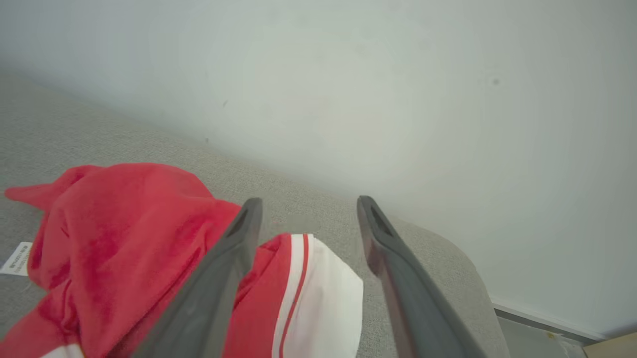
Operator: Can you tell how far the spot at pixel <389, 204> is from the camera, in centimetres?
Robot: 51.8 cm
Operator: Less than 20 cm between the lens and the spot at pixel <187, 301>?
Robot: Yes
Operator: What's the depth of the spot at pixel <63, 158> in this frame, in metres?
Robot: 0.260 m
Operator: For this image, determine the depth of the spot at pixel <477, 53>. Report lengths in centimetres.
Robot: 34.1 cm
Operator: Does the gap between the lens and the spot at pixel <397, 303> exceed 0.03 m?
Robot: Yes
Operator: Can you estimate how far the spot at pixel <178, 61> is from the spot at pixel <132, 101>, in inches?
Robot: 5.6 in
